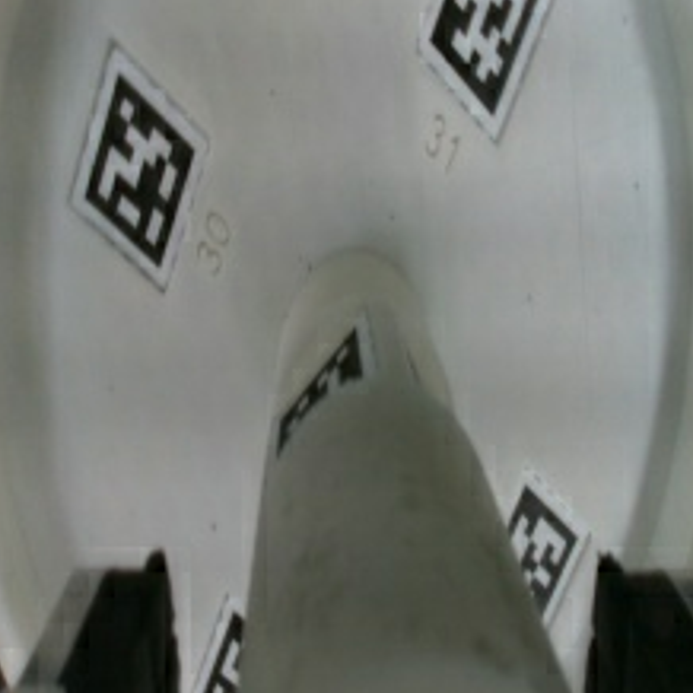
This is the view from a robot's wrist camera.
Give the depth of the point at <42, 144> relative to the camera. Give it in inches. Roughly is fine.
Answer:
5 inches
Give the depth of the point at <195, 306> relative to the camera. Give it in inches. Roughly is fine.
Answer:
5 inches
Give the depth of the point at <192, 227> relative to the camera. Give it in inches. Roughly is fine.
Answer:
5 inches
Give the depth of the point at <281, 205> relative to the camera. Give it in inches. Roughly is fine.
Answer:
5 inches
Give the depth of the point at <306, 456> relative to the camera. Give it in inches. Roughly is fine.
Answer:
3 inches
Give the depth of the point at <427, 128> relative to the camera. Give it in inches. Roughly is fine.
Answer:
5 inches
